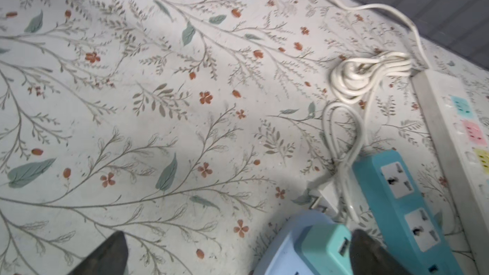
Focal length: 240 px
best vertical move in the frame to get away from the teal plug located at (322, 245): up
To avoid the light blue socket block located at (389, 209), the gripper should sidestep left.
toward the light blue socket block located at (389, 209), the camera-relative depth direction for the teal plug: farther
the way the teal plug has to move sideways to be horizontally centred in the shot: left.
